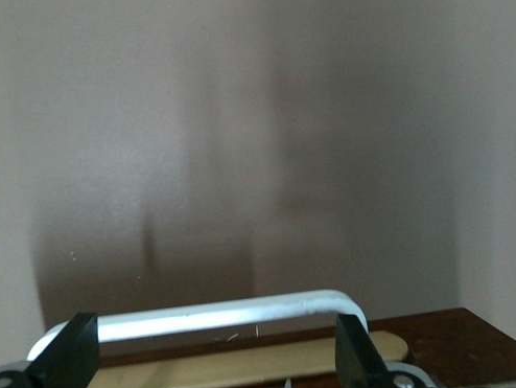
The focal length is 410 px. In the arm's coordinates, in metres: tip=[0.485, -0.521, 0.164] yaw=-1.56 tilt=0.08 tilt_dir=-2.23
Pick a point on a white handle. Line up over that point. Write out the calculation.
White handle: pixel (188, 318)
Where the gripper would land: (217, 217)
Offset right in the image ≈ -0.014 m
Offset up in the image ≈ -0.015 m
Image right, in the arm's axes = (cos(yaw), sin(yaw)) = (cos(-1.56), sin(-1.56)) = (0.011, -1.000)
Image up, in the arm's axes = (-sin(yaw), cos(yaw)) = (1.000, 0.011)
Move = offset right · image right + offset up · image up = -0.014 · (0.011, -1.000) + (-0.015) · (1.000, 0.011) = (-0.015, 0.014) m
Goal = tip + move = (0.485, -0.521) + (-0.015, 0.014) = (0.470, -0.507) m
Distance to move = √((-0.015)² + 0.014²) = 0.021 m
Lined up before the move (within 0.02 m)? 0.021 ≥ 0.02, so no
